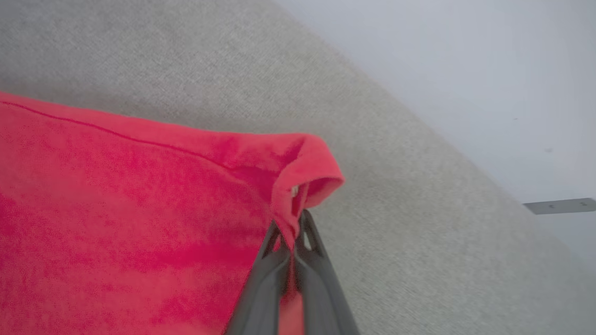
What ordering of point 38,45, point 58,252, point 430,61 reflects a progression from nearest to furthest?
point 58,252 → point 38,45 → point 430,61

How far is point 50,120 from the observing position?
16.0cm

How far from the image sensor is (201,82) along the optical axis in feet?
0.663

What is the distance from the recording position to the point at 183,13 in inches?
8.36

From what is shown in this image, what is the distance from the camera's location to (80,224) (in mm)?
153

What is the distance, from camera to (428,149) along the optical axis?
0.245 meters

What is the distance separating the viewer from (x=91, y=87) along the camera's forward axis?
18.2 centimetres

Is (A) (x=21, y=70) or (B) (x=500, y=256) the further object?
(B) (x=500, y=256)

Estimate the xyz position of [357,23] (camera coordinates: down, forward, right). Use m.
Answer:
(-0.191, 0.348, 0.079)

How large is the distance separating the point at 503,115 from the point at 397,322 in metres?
0.299

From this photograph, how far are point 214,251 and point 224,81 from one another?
13.1 centimetres

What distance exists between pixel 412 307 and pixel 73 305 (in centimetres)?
23.4

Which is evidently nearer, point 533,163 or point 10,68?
point 10,68

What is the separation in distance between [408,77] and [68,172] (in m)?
0.398

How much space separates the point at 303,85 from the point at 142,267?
181 mm

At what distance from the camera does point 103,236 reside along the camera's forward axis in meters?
0.155

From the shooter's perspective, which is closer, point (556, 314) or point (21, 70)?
point (21, 70)

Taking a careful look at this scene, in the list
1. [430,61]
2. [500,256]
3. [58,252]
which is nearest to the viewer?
[58,252]

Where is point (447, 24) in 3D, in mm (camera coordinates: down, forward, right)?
(-155, 286, 163)

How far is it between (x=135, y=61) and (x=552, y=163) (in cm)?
50.3

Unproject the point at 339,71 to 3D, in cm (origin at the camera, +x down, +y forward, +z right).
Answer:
(-8.8, 24.0, 3.8)

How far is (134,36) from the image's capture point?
0.197 metres

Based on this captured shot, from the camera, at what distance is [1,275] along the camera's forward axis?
0.450 ft
